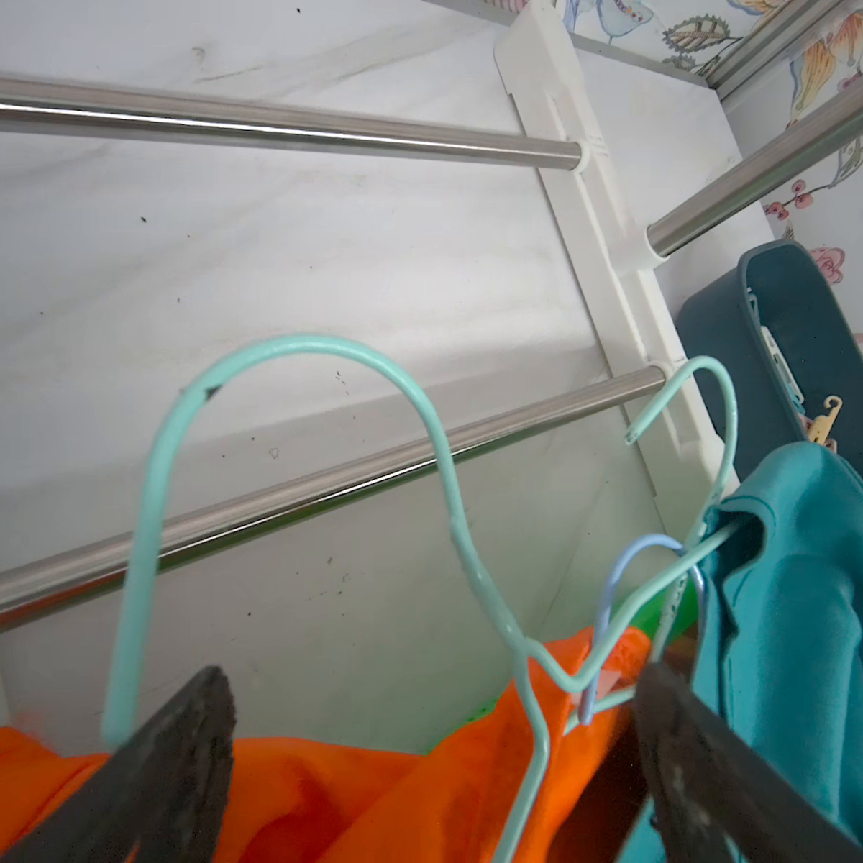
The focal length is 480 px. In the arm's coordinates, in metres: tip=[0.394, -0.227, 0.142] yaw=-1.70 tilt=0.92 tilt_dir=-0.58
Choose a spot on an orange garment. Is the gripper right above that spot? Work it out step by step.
Orange garment: at (330, 804)
Going straight down, the gripper lands at: (284, 644)
Error right in the picture ≈ -0.014 m (measured parallel to the ground, though from here the point appears right of the landing spot)
Error up in the picture ≈ -0.020 m
Picture right, in the arm's axes = (cos(yaw), sin(yaw)) = (cos(-1.70), sin(-1.70)) = (-0.129, -0.992)
Picture up, in the arm's axes = (-sin(yaw), cos(yaw)) = (0.992, -0.129)
Move = error right * picture right + error up * picture up = -0.014 * (-0.129, -0.992) + (-0.020) * (0.992, -0.129) = (-0.018, 0.016) m
New position = tip + move = (0.394, -0.227) + (-0.018, 0.016) = (0.376, -0.211) m
Length of the move = sqrt((-0.018)^2 + 0.016^2) = 0.024 m
Lined up (within 0.02 m)? 0.024 >= 0.02, so no
